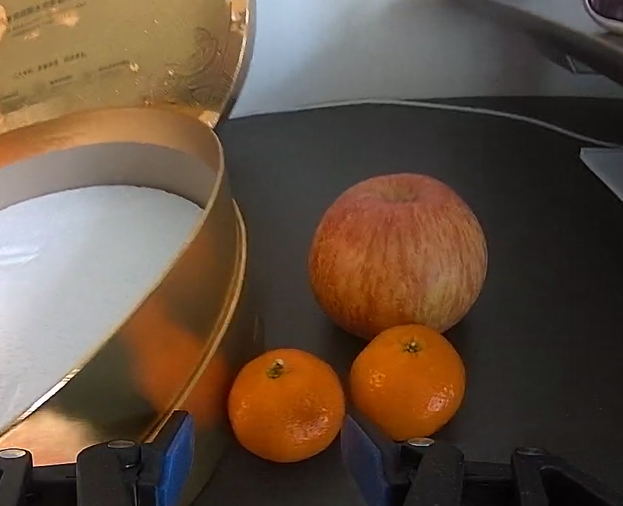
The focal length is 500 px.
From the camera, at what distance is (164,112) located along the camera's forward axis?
0.316m

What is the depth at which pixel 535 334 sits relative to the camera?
0.737ft

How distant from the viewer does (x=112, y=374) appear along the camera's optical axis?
0.132 m

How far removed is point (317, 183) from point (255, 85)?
196 millimetres

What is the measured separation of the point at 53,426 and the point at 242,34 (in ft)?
1.103

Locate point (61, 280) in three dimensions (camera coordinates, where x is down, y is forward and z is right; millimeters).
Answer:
(15, 283, -152)

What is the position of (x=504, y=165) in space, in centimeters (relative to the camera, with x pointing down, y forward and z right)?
(-7.0, 37.2, 15.1)

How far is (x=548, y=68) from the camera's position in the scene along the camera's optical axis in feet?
1.614

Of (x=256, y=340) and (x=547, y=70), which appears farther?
(x=547, y=70)

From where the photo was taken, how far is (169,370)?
0.507 feet

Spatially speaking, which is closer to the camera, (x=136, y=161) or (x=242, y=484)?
(x=242, y=484)

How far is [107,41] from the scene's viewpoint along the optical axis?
37.5 cm

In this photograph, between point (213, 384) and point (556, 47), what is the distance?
0.807 feet

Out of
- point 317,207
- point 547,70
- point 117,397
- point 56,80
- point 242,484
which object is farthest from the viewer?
point 547,70

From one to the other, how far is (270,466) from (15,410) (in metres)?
0.126

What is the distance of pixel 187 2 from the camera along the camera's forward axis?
36.4cm

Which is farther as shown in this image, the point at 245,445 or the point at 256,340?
the point at 256,340

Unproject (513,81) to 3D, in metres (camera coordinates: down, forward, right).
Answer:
(-0.190, 0.503, 0.222)

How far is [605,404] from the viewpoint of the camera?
18.5cm

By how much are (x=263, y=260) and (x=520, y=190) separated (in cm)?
18.8

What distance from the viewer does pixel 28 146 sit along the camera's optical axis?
366 millimetres

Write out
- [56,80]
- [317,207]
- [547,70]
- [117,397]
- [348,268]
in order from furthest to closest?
[547,70] → [56,80] → [317,207] → [348,268] → [117,397]

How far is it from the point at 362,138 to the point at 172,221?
0.197 metres
